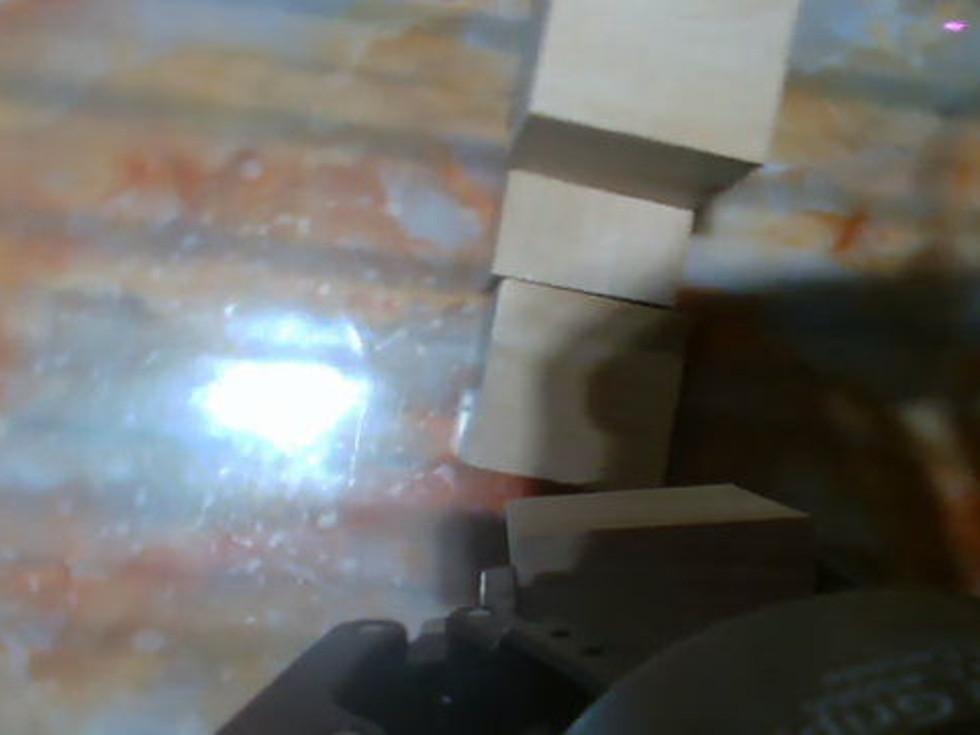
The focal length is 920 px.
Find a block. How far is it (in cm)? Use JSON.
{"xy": [593, 241], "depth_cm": 28.2}
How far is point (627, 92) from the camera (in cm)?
22.4
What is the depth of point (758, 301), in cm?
34.7
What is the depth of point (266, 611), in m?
0.325
